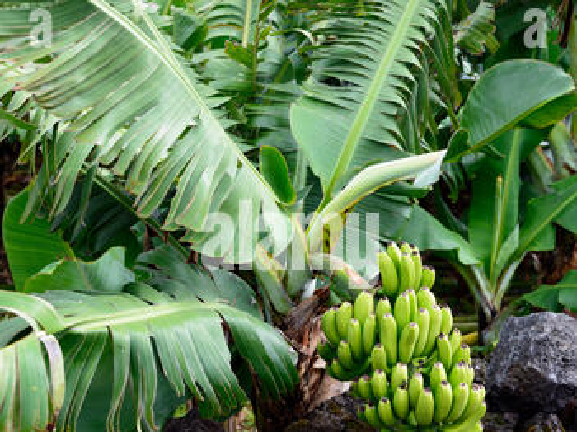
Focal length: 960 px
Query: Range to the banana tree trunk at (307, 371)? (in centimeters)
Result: The depth is 309.4cm.
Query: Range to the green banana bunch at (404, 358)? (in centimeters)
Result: The depth is 280.9cm.
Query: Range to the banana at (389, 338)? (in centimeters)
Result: The depth is 279.9cm.
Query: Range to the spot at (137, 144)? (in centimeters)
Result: The depth is 270.4cm.
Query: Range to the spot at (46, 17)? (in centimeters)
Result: The depth is 269.1cm.
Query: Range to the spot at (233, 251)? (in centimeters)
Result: The depth is 278.4cm.
